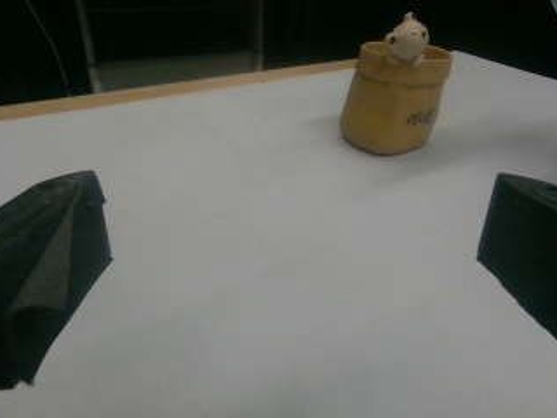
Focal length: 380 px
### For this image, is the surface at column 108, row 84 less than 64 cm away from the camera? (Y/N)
N.

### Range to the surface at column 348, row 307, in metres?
0.185 m.

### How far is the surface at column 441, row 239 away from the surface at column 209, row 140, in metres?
0.201 m.

